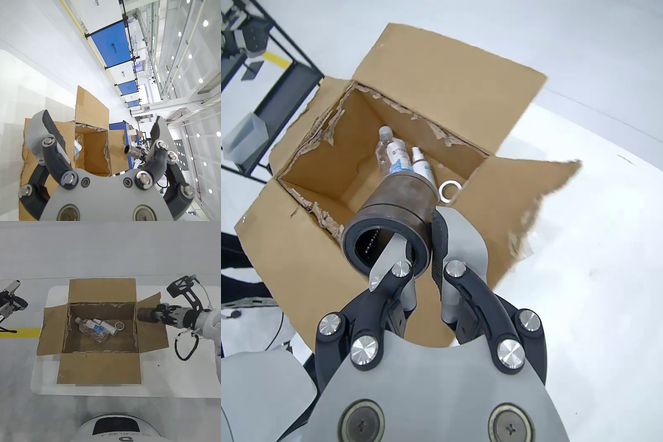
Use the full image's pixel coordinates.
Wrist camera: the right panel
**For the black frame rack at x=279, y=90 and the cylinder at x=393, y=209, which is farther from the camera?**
The farther one is the black frame rack.

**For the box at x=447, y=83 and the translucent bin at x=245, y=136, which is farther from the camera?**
The farther one is the translucent bin.

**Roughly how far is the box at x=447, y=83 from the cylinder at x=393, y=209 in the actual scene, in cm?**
They're about 26.2 centimeters apart.

